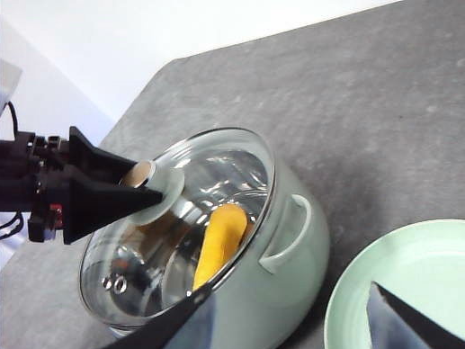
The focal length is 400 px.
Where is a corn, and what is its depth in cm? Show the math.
Location: (221, 240)
Endpoints: (193, 277), (240, 207)
Span in pixels = √((240 − 193)² + (277 − 207)²) = 84 px
Physical span ≈ 10.0 cm
Distance from the camera = focal length × physical span / span in pixels = 400 × 10.0 / 84 = 47.6 cm
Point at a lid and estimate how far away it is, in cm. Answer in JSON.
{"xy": [213, 172], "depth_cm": 50.8}
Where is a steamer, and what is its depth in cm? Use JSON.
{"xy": [286, 271], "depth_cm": 36.6}
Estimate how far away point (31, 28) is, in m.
1.264
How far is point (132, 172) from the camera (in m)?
0.400
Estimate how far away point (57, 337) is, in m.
0.643
